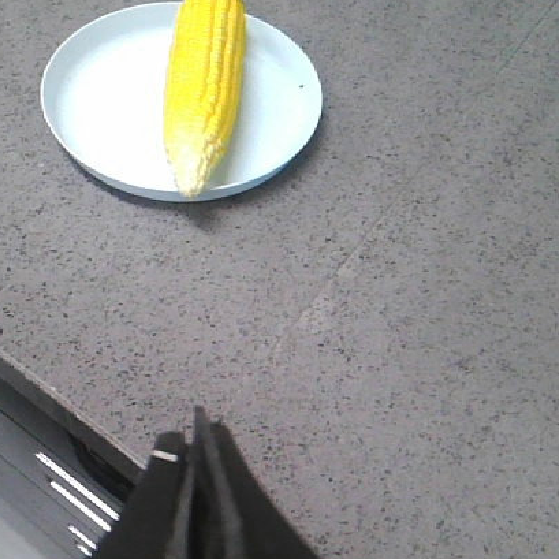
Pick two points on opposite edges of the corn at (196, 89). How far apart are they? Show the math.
Physical size ≈ 4.6 cm
Opposite edges: (165, 86), (240, 94)
Size in pixels = √((240 - 165)² + (94 - 86)²) = 75 px
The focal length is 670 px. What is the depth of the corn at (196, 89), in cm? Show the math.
Distance = focal length · physical size / size in pixels = 670 · 4.6 / 75 = 41.1 cm
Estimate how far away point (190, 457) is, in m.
0.102
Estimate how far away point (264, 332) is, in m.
0.366
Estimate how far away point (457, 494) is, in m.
0.321
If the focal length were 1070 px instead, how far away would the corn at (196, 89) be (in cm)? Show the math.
Distance = focal length · physical size / size in pixels = 1070 · 4.6 / 75 = 65.6 cm
